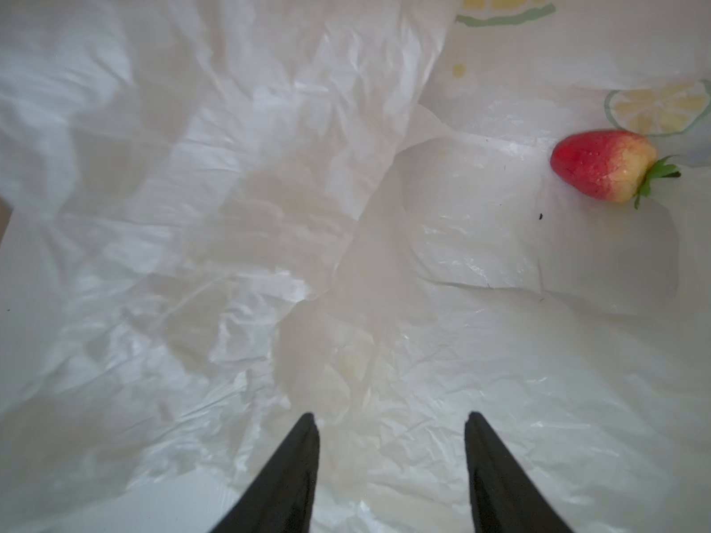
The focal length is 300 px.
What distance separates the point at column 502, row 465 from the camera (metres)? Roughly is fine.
0.07 metres.
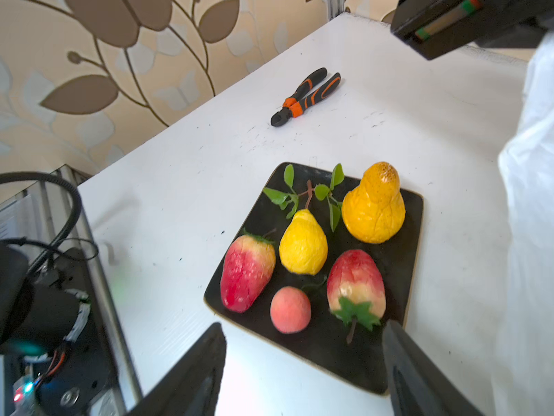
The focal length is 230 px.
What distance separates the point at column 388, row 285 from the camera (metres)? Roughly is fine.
0.23 metres.
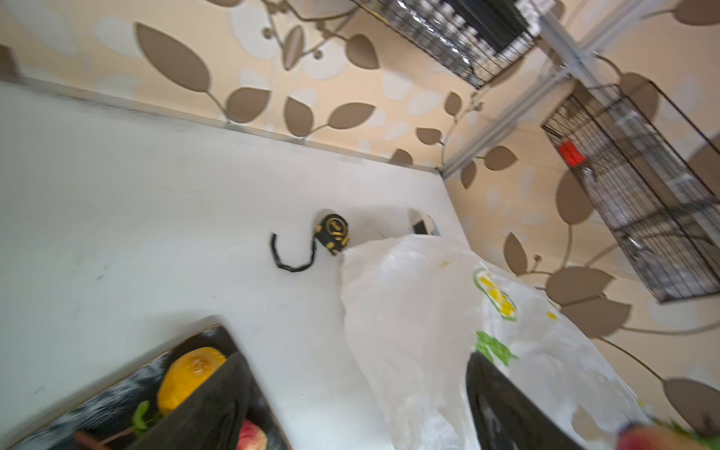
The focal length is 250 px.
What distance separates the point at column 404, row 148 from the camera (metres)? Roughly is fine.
0.74 metres.
